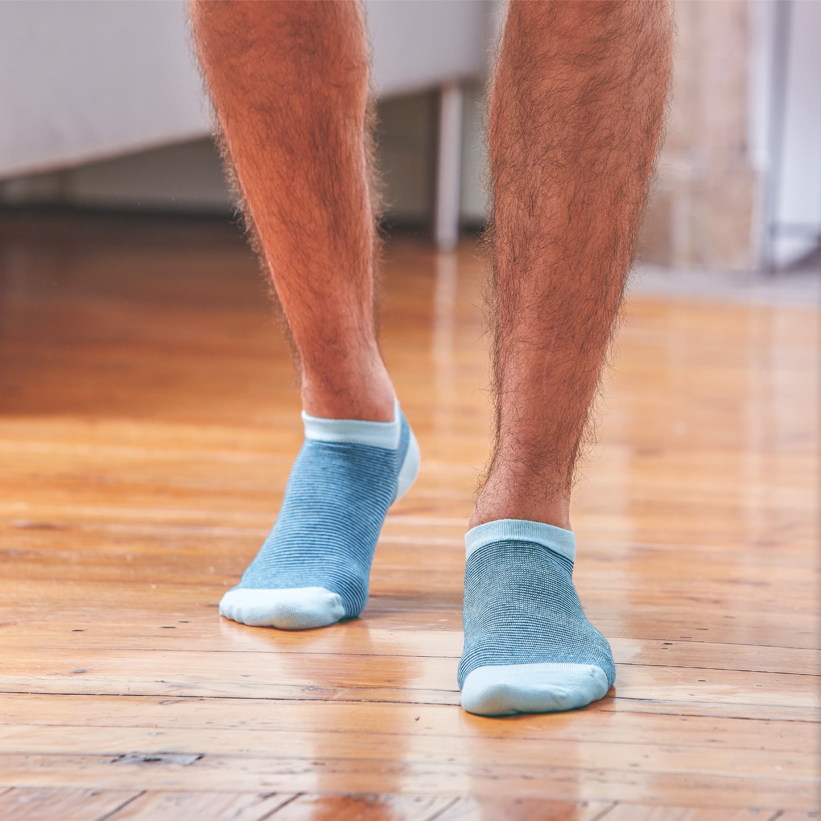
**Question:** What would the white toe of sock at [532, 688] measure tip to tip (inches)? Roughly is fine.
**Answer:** 3 in

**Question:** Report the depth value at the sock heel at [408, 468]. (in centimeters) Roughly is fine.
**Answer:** 127 cm

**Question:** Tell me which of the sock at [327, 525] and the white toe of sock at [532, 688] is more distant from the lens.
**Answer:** the sock

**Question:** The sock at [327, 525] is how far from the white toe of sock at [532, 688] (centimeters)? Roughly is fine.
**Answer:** 25 cm

